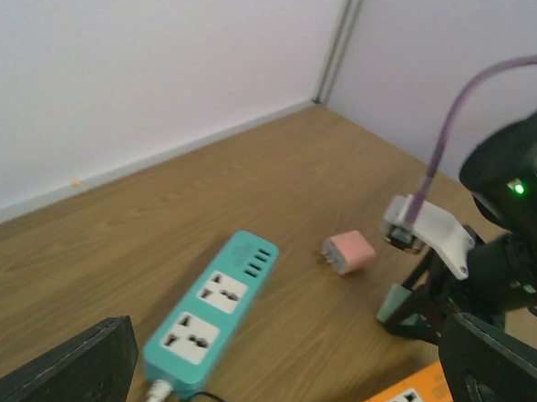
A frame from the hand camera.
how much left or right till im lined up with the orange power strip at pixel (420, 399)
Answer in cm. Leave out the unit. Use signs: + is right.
+10.7
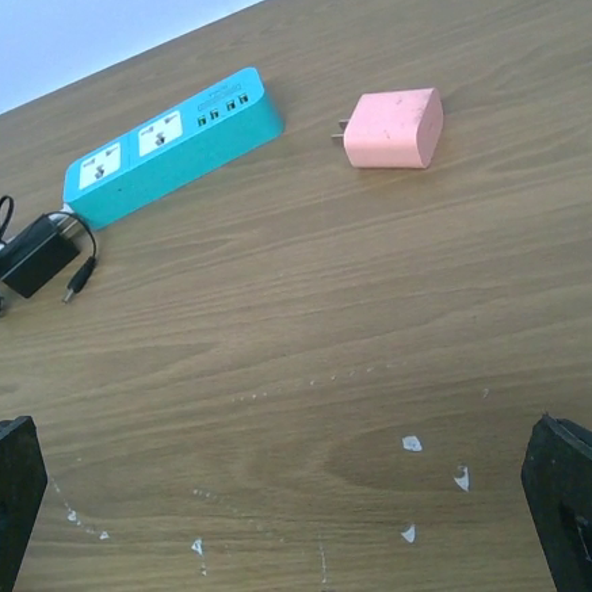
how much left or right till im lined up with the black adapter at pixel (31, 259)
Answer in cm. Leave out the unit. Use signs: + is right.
-16.9
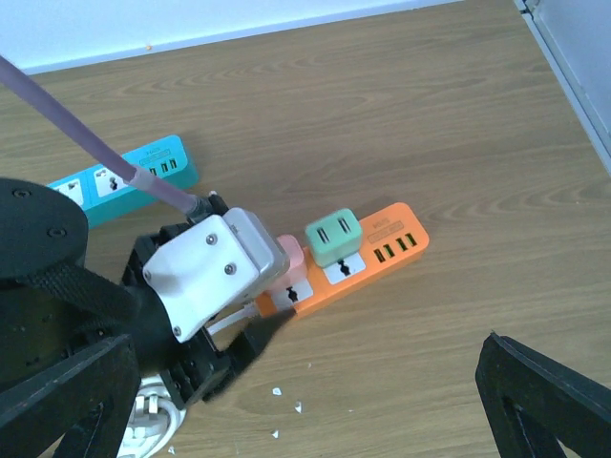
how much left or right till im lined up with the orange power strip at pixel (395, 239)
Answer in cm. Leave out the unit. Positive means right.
+7.6
